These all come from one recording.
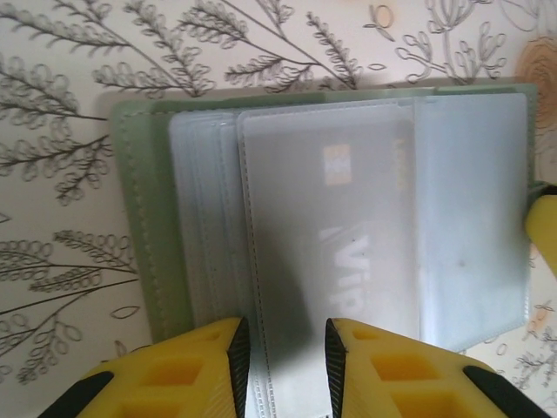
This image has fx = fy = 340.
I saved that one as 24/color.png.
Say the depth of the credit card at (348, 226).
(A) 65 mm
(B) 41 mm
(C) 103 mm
C
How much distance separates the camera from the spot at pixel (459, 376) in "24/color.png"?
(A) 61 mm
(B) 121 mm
A
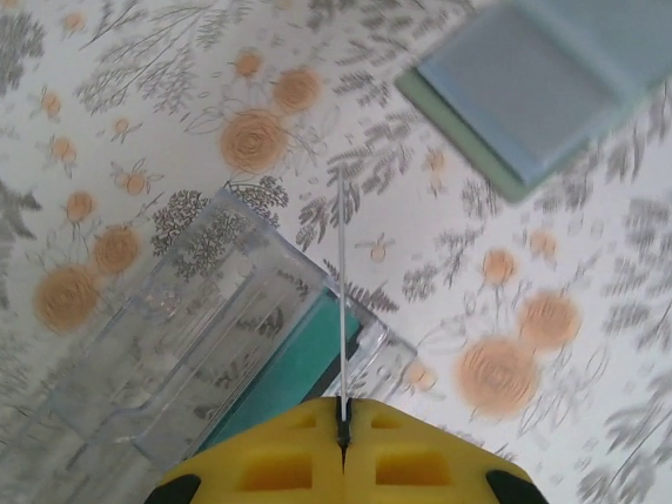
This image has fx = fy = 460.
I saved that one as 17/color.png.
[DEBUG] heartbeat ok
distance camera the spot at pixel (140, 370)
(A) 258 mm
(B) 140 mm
A
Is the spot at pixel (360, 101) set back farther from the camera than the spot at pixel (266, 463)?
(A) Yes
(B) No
A
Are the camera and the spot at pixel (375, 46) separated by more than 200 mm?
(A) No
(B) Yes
B
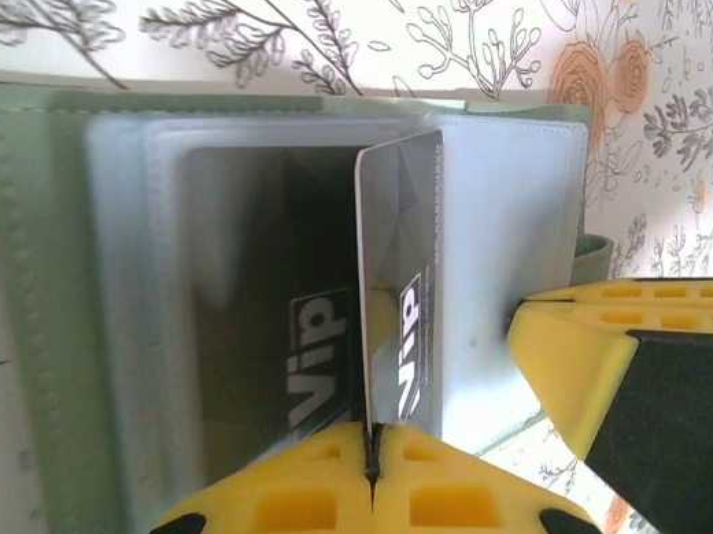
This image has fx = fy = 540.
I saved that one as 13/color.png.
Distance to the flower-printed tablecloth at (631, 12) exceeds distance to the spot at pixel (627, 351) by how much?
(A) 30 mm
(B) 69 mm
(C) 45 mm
B
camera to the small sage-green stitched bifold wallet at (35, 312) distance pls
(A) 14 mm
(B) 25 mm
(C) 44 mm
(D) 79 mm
D
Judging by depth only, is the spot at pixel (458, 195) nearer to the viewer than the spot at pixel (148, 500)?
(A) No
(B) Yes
A
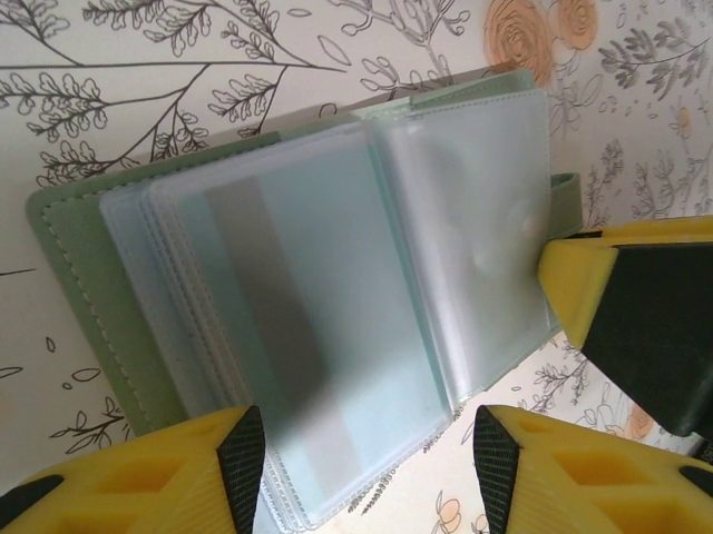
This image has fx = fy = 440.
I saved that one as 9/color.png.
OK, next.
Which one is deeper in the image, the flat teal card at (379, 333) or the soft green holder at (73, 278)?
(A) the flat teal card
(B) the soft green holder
A
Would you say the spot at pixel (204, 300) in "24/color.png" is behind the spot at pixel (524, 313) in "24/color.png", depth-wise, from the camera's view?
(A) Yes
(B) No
B
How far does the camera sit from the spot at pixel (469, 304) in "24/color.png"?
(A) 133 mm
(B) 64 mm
A
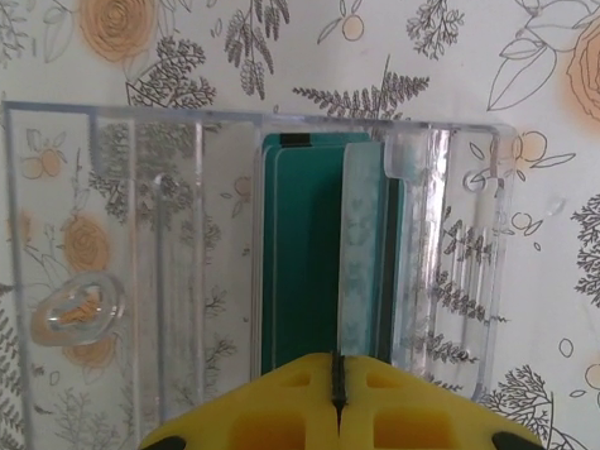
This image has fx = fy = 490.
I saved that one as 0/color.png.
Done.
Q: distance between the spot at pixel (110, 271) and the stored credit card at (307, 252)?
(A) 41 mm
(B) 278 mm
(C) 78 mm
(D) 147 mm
D
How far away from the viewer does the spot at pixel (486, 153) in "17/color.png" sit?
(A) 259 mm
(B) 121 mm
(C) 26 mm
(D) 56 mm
A
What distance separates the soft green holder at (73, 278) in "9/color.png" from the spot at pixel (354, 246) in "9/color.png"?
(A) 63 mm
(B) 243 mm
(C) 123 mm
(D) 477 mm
A
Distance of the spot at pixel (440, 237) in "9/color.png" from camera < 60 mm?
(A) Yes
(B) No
B
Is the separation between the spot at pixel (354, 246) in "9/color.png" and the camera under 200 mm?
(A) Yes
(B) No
A
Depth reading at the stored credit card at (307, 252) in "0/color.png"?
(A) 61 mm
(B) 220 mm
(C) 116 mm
C
